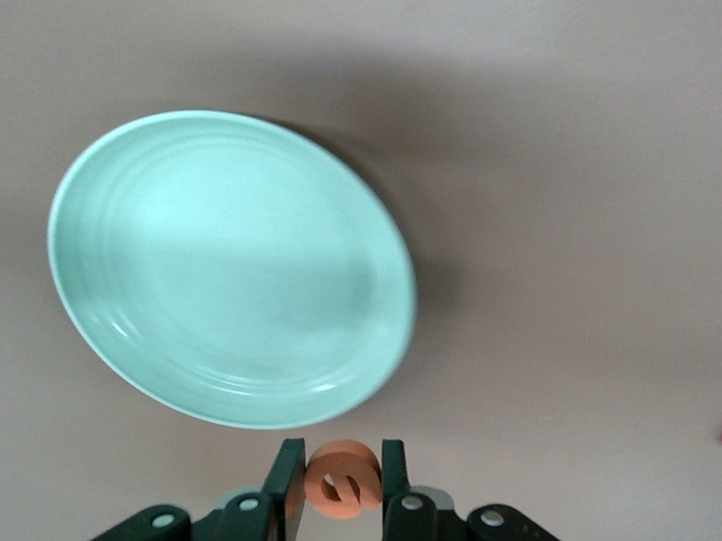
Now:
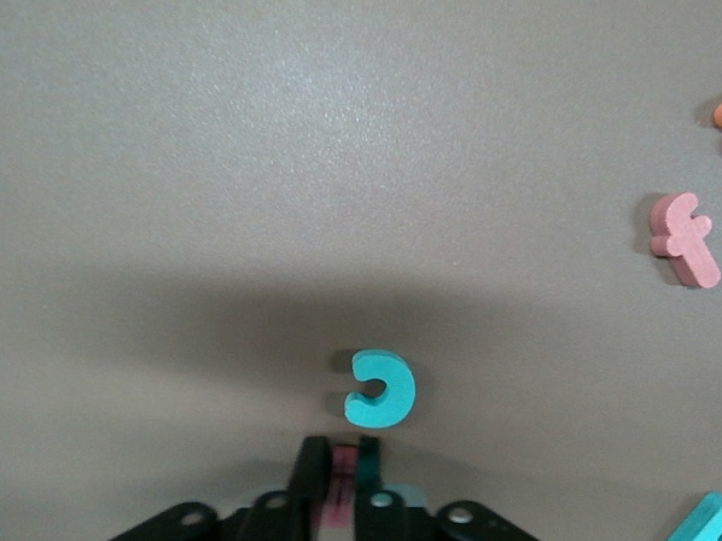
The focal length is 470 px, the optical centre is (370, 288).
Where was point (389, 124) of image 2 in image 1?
out of view
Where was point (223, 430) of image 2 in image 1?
[692, 409]
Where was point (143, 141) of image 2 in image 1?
[700, 293]
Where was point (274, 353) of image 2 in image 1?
out of view
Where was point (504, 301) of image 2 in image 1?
out of view
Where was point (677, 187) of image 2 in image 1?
out of view
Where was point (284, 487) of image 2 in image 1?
on the gripper
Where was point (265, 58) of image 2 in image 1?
out of view
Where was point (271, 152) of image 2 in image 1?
out of view
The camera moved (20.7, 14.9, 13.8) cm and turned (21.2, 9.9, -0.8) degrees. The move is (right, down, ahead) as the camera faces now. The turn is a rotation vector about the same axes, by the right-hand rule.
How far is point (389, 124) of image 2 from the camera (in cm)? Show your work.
Same point in image 1: out of view, so can't triangulate
Depth ≈ 14.2 cm
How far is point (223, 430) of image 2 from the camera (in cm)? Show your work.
Same point in image 1: (692, 409)
Lens distortion: small
With the camera's turn undone = (692, 409) rotated by (-21.2, -9.9, 0.8) degrees = (625, 603)
Disparity in x = 625 - 223 = 402 px
Pixels from centre = 625 - 370 = 255 px
Depth = (focal length × move right - pixels from centre × move ahead) / disparity = (470 × 20.7 - 255 × 13.8) / 402 = (9729 - 3519) / 402 = 6210 / 402 = 15.4 cm
